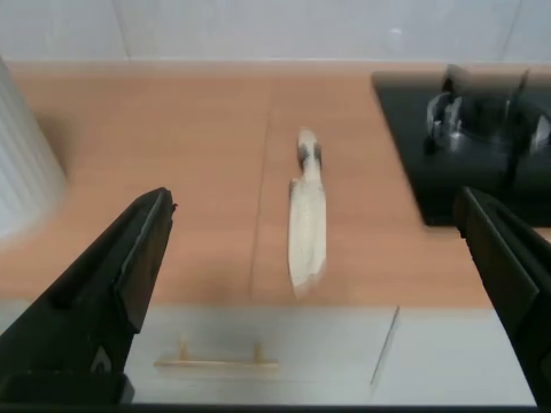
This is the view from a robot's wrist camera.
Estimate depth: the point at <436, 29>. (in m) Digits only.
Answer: 0.713
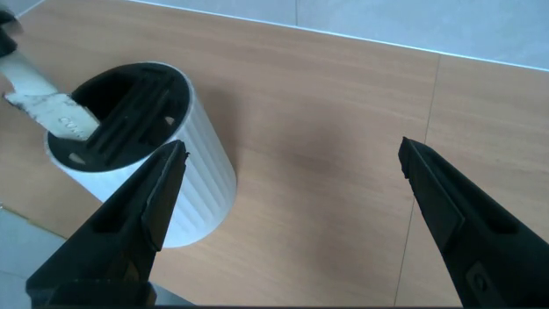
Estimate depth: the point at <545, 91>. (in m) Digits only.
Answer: 0.482
